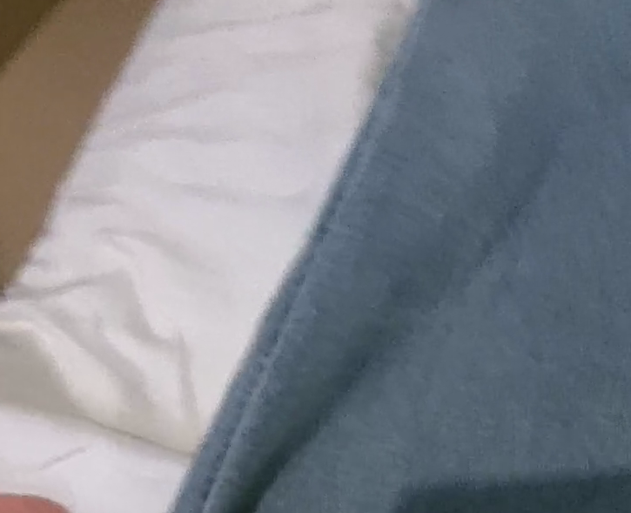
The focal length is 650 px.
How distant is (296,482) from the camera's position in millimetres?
158

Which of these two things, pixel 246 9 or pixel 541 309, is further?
pixel 246 9

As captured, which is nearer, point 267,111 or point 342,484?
point 342,484

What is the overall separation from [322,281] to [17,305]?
141 mm

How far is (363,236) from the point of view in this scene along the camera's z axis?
6.37 inches

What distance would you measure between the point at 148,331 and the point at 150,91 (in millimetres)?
104

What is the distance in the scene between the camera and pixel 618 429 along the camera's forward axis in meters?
0.152

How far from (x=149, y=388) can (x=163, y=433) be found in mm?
17

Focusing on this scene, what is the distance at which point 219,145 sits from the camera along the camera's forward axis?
0.770 feet

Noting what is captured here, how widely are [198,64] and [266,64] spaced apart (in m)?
0.031

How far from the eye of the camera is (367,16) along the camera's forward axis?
0.232m

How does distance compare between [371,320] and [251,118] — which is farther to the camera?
[251,118]

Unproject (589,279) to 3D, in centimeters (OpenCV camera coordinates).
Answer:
(7.6, 0.3, 17.0)

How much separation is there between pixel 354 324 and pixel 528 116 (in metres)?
0.082

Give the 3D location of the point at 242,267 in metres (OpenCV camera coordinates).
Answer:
(-0.024, 0.004, 0.214)

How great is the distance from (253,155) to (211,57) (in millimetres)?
54

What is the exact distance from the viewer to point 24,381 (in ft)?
0.681

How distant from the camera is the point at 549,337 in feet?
0.547

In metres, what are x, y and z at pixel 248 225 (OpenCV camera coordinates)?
(-0.022, -0.011, 0.218)

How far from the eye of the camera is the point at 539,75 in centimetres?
18.5

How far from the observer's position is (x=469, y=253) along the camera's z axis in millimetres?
175
